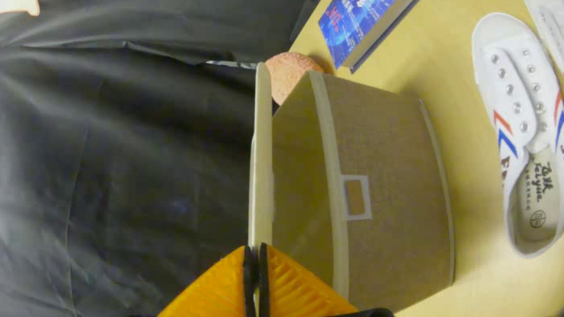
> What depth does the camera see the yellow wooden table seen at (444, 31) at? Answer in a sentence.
The estimated depth of the yellow wooden table seen at (444, 31) from the camera is 0.26 meters.
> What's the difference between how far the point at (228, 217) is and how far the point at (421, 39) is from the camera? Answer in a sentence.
From the camera, the point at (228, 217) is more distant than the point at (421, 39) by 0.41 meters.
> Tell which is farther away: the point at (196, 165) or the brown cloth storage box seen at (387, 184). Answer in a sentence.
Checking the point at (196, 165) against the brown cloth storage box seen at (387, 184), the farther from the camera turns out to be the point at (196, 165).
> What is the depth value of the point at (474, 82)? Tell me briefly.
The point at (474, 82) is at a depth of 0.23 meters.
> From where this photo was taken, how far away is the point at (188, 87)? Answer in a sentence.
The point at (188, 87) has a depth from the camera of 0.80 meters.
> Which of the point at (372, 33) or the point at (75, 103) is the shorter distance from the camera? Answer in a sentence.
Depth-wise, of the point at (372, 33) and the point at (75, 103), the nearer is the point at (372, 33).
